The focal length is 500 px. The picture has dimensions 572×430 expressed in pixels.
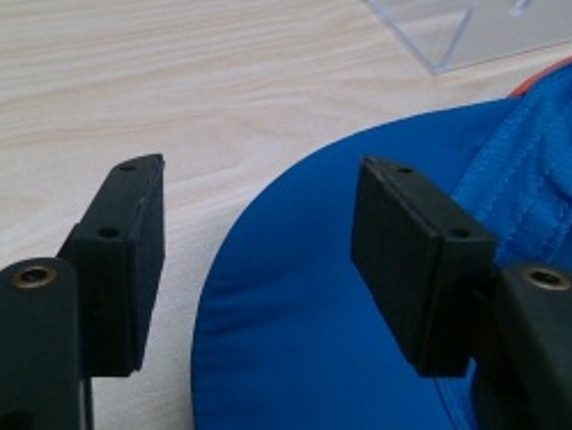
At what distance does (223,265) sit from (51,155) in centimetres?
9.2

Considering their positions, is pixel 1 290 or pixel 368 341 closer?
pixel 1 290

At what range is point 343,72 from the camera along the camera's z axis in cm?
23.0

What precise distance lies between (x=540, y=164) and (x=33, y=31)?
0.208 meters

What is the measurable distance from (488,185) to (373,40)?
11.9cm

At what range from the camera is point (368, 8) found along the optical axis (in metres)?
0.262

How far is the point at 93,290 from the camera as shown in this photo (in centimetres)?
7.6

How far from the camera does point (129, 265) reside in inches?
3.01

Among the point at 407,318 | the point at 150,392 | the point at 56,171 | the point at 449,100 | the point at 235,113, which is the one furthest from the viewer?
the point at 449,100

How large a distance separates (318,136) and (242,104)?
1.35 inches

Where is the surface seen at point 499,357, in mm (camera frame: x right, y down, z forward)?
(30, 20, 75)

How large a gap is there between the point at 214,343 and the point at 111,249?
2.44 inches

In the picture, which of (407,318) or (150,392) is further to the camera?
(150,392)

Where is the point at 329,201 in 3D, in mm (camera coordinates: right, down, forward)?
(11, -4, 136)

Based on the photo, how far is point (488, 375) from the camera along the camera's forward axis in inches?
3.02

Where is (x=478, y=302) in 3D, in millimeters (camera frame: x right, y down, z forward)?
(29, 13, 80)

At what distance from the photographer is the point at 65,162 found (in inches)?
6.88

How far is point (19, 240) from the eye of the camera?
0.507ft

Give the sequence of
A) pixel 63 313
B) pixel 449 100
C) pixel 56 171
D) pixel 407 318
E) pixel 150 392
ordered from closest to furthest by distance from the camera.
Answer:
1. pixel 63 313
2. pixel 407 318
3. pixel 150 392
4. pixel 56 171
5. pixel 449 100

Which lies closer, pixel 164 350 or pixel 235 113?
pixel 164 350

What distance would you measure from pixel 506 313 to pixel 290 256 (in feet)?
0.224

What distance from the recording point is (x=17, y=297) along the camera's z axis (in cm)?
6.5

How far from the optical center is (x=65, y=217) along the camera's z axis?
16.3 cm
